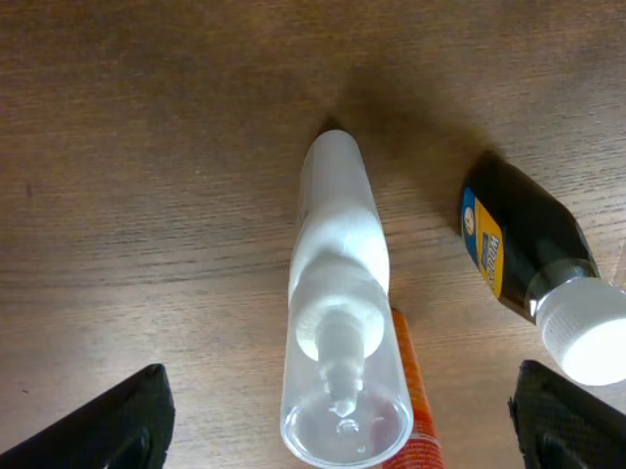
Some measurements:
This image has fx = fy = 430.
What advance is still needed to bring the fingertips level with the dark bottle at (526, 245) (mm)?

About 70 mm.

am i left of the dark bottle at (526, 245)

Yes.

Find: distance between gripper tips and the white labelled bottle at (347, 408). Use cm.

About 0.5 cm.

